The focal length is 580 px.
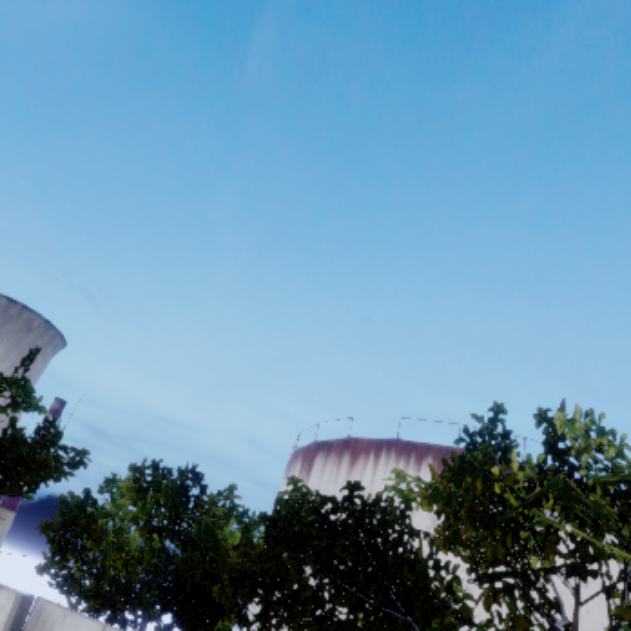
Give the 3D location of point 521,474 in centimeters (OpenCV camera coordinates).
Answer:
(320, 256, 986)

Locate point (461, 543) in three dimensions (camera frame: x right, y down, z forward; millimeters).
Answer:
(2179, 3555, 9428)

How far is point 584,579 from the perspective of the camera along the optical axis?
8.83 meters

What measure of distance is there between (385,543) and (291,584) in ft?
7.02

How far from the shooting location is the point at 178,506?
1547 centimetres

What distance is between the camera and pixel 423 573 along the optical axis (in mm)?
10199

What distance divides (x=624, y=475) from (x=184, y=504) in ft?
37.5

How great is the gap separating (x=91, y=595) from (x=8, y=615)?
6.21 meters

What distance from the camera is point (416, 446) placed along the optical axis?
244 feet

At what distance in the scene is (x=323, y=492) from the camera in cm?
7782

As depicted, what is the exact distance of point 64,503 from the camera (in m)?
13.8

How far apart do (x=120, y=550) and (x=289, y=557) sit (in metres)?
6.20

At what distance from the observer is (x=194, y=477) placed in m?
16.4

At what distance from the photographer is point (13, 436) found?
51.1 ft

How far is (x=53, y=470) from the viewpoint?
642 inches

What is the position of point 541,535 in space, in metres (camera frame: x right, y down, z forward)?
(3.38, 3.42, 9.52)
